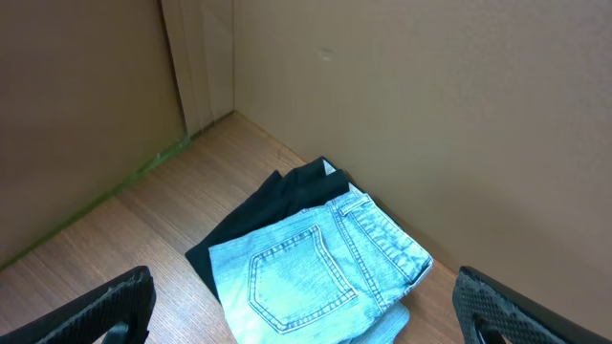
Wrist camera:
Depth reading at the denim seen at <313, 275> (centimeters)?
Roughly 41.9 cm

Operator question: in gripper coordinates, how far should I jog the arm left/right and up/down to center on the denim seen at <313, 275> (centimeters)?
Right: 0.9 cm; down: 23.7 cm

